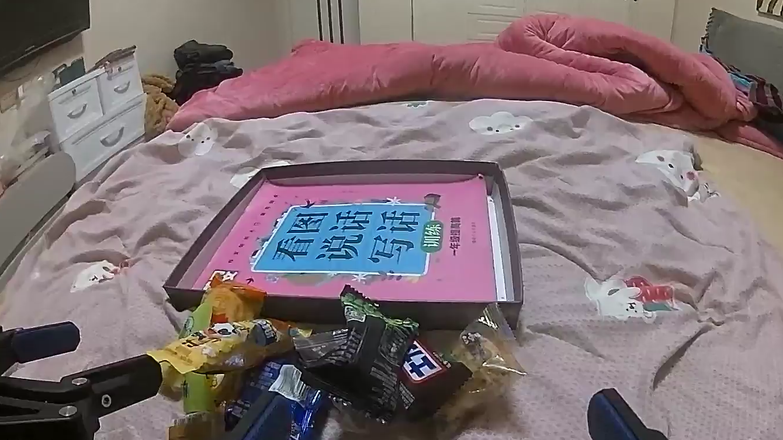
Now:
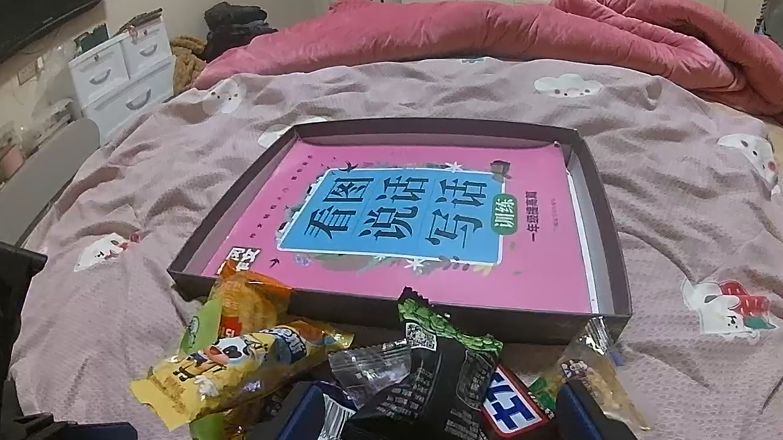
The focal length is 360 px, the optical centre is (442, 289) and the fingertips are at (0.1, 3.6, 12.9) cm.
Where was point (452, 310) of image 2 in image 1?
[382, 302]
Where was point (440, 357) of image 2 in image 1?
[367, 325]
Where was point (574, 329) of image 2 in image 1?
[477, 313]
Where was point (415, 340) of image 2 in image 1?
[350, 316]
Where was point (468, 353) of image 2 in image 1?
[388, 326]
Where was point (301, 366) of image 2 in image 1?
[273, 349]
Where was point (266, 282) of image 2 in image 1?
[245, 288]
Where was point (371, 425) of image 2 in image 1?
[321, 372]
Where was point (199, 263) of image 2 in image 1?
[188, 281]
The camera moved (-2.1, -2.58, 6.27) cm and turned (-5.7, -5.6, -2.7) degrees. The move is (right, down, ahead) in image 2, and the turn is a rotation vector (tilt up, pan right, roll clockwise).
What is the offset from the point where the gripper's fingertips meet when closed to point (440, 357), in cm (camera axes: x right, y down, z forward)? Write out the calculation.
Same point in image 1: (367, 325)
Lens distortion: small
With the camera's turn undone = (367, 325) rotated by (5.7, 5.6, 2.7) degrees = (403, 286)
Shift in y = 286 - 357 = -71 px
Pixels from centre = 286 - 289 = -3 px
Depth = (focal length * move down - pixels from centre * move ahead) / shift = (360 * (-2.58) - (-3) * 6.27) / (-71) = (-928.8 - (-18.81)) / (-71) = -909.99 / (-71) = 12.8 cm
Right of the camera = (x - centre x) * depth / focal length = (440 - 442) * 12.8 / 360 = -0.1 cm
Down from the camera = (y - centre y) * depth / focal length = (357 - 289) * 12.8 / 360 = 2.4 cm
Offset = (right, down, depth) - fingertips = (-0.1, 2.4, 12.8) - (0.1, 3.6, 12.9) = (-0.2, -1.2, -0.1) cm
Between the fingers? maybe
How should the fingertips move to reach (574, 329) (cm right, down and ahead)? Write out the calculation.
Same point in image 1: (477, 313)
Lens distortion: too large to triangulate
Estimated depth: about 17.6 cm
Right of the camera: about 6.8 cm
Down from the camera: about 2.0 cm
Offset = (right, down, depth) - fingertips = (6.8, 2.0, 17.6) - (0.1, 3.6, 12.9) = (6.7, -1.6, 4.7) cm
Between the fingers? no
